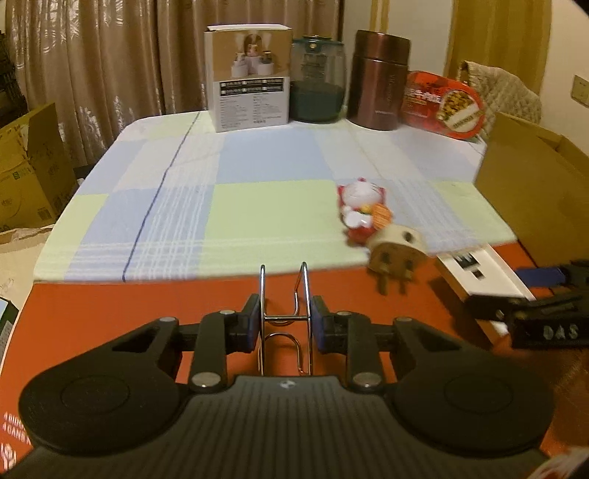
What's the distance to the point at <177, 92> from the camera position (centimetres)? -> ~110.4 cm.
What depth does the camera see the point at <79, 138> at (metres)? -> ~1.150 m.
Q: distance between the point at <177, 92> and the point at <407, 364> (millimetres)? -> ~1370 mm.
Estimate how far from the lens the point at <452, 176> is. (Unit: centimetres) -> ~36.9 cm.
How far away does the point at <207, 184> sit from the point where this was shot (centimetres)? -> ~32.3 cm.
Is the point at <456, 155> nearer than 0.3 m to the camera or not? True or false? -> False.
